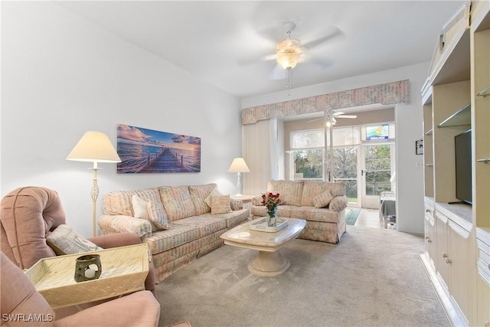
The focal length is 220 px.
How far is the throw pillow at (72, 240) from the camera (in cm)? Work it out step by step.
Edge pixels: (59, 225), (97, 250)
Actual size ~ 31.0 cm
Apparent size = sqrt((97 - 59)**2 + (250 - 225)**2) = 45 px
Depth = focal length * actual size / apparent size = 220 * 31.0 / 45 = 151.6 cm
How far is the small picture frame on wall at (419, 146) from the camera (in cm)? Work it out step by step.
Edge pixels: (419, 139), (419, 155)
Actual size ~ 26.8 cm
Apparent size = 155 - 139 = 16 px
Depth = focal length * actual size / apparent size = 220 * 26.8 / 16 = 368.5 cm
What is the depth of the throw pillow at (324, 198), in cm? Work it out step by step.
Edge pixels: (313, 206), (332, 195)
Actual size ~ 36.6 cm
Apparent size = sqrt((332 - 313)**2 + (206 - 195)**2) = 22 px
Depth = focal length * actual size / apparent size = 220 * 36.6 / 22 = 366.0 cm
